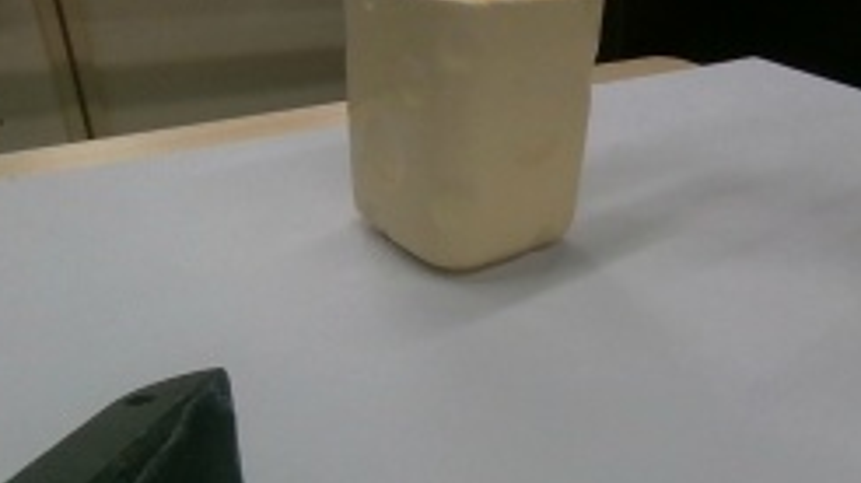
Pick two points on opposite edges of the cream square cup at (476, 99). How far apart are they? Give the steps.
Physical size ≈ 9.7 cm
Opposite edges: (348, 99), (589, 99)
Size in the image = 589 - 348 = 241 px
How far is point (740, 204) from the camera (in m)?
0.408
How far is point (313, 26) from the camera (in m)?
1.549
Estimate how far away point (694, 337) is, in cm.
29.5
